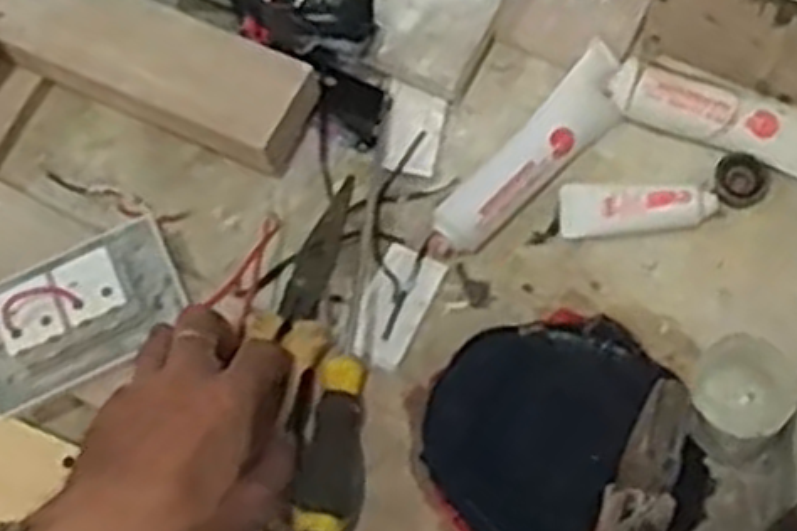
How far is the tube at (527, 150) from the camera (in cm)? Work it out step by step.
Edges: (620, 63), (438, 257)
Physical span ≈ 16.7 cm
Span in the image = √((620 - 438)² + (257 - 63)²) = 266 px
Focal length ≈ 1190 px
Depth = focal length × physical span / span in the image = 1190 × 16.7 / 266 = 74.7 cm
